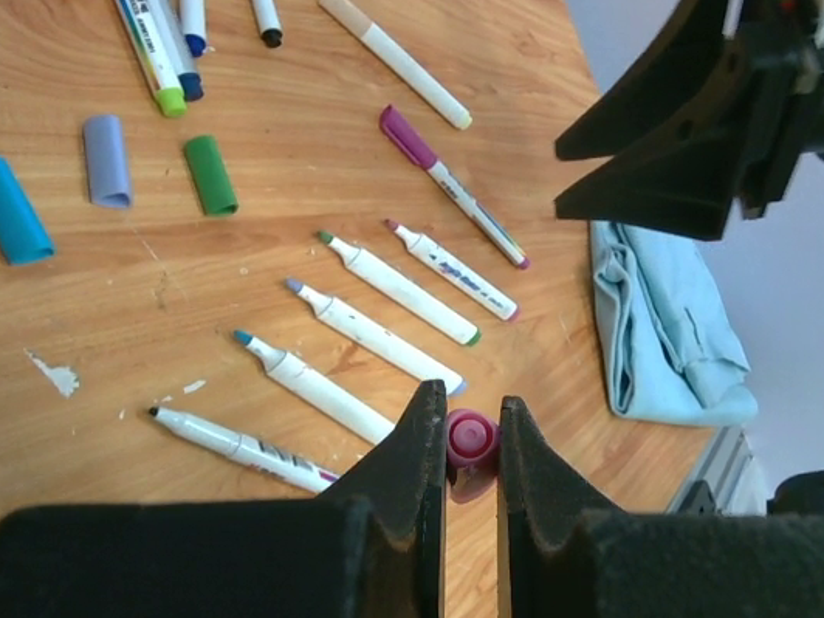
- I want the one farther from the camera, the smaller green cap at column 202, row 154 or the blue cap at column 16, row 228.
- the smaller green cap
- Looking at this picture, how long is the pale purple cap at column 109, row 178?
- 3.2 cm
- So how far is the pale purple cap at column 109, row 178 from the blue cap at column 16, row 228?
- 3.5 cm
